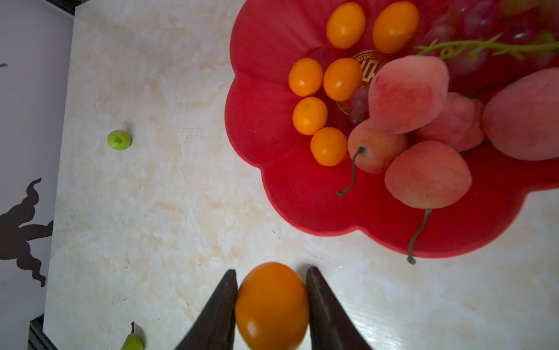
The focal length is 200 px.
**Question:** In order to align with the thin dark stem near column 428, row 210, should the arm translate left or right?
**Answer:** Right

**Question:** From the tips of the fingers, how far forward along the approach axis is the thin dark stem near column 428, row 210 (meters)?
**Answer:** Around 0.041 meters

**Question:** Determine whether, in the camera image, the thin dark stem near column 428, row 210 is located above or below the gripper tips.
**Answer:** Above

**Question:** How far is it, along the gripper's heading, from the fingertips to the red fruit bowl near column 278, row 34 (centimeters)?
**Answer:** Around 16.7 centimeters

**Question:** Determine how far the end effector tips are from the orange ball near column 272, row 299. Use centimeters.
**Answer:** Around 1.7 centimeters

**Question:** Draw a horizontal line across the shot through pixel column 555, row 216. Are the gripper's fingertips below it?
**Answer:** Yes

